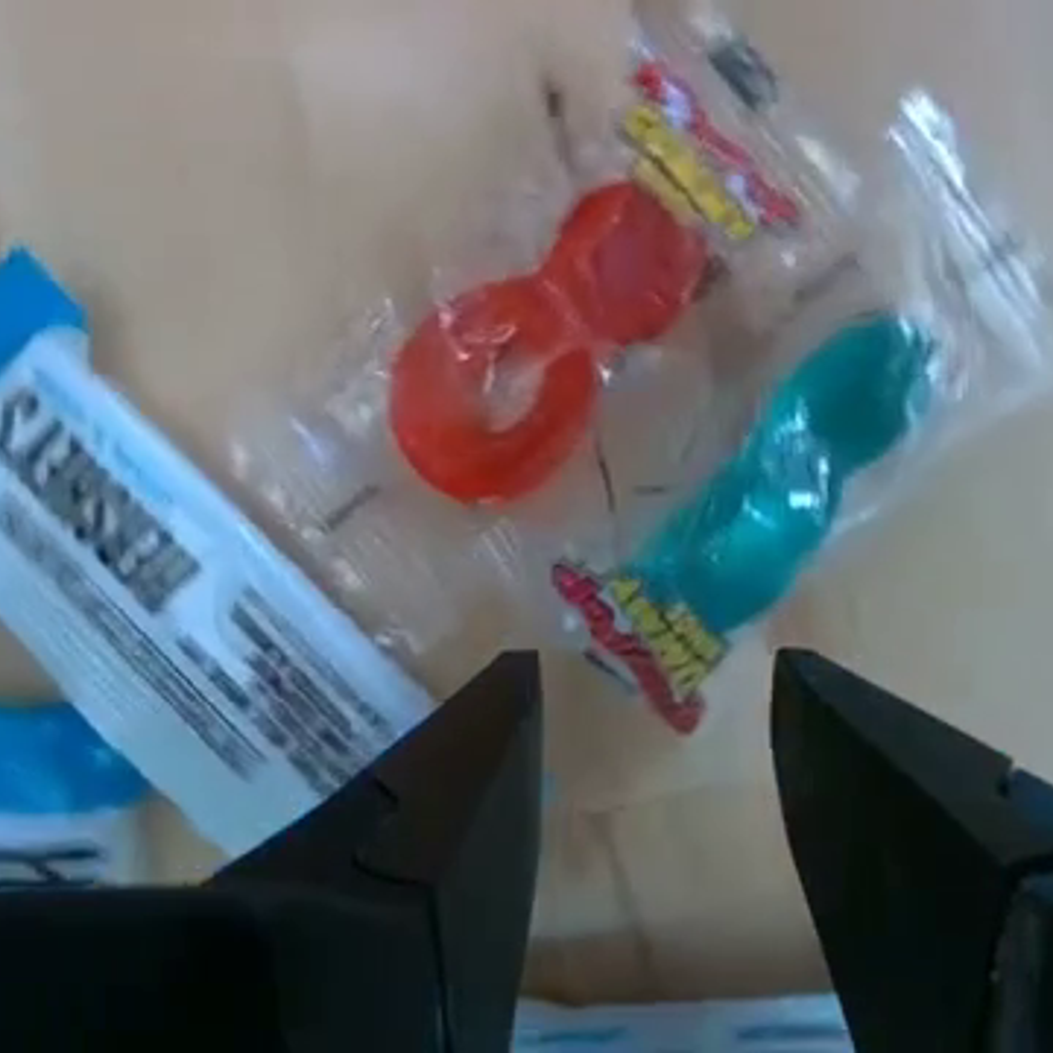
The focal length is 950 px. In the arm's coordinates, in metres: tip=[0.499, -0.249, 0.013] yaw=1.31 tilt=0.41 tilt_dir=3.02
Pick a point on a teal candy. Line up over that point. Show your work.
Teal candy: pixel (732, 545)
Spot straight below the gripper: (673, 683)
Error right in the image ≈ 0.007 m
Error up in the image ≈ 0.016 m
Image right, in the arm's axes = (cos(yaw), sin(yaw)) = (cos(1.31), sin(1.31)) = (0.258, 0.966)
Image up, in the arm's axes = (-sin(yaw), cos(yaw)) = (-0.966, 0.258)
Move = error right * image right + error up * image up = 0.007 * (0.258, 0.966) + 0.016 * (-0.966, 0.258) = (-0.014, 0.011) m
New position = tip + move = (0.499, -0.249) + (-0.014, 0.011) = (0.485, -0.238) m
Distance to move = sqrt((-0.014)^2 + 0.011^2) = 0.018 m
Already lined up (within 0.02 m)? 0.018 < 0.02, so yes
